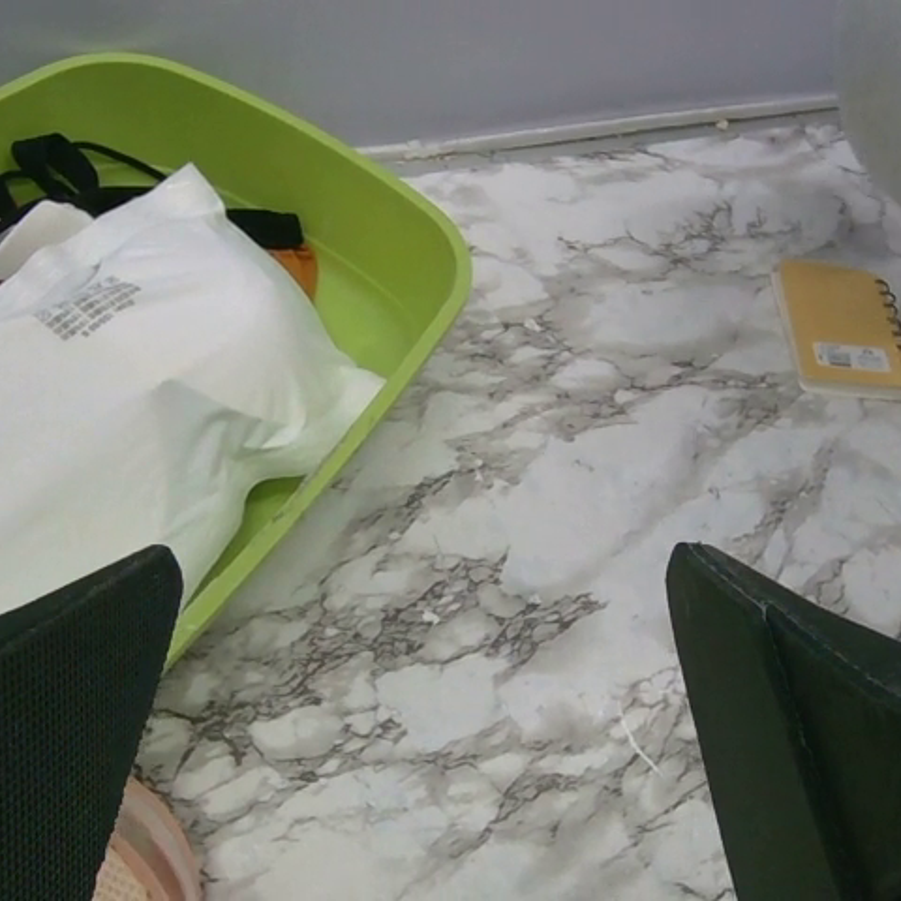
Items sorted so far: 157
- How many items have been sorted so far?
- 157 items
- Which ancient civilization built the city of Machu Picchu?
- The Inca built Machu Picchu.
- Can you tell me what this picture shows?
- A robot's or hand-held gripper's two dark jaws are over a marble-patterned surface, with a green tray holding a white plastic package on the left, a tan spiral notebook on the right and part of a round pinkish object at the lower left.
- so is the white pouch @ (x=34, y=413) left of the tool tip or what
Reply YES or NO.
- YES
- Along the gripper's forward direction, how far do the fingertips have left to the white pouch @ (x=34, y=413)?
- 143 mm along the approach axis.
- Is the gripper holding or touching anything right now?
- No, its jaws are open with nothing between them.
